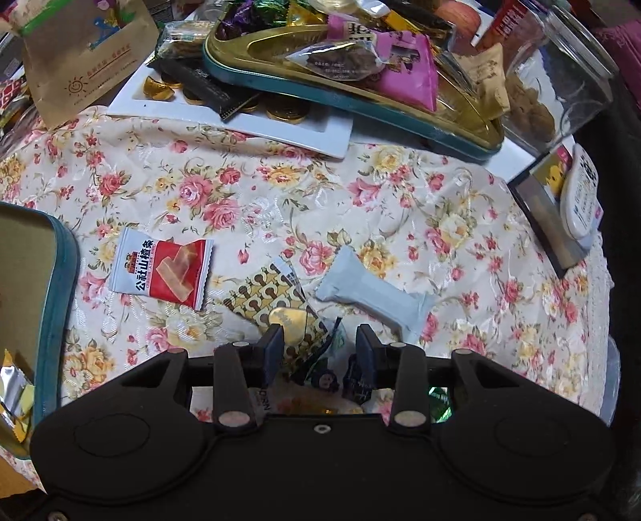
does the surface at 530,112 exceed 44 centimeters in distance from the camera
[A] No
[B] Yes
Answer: [A]
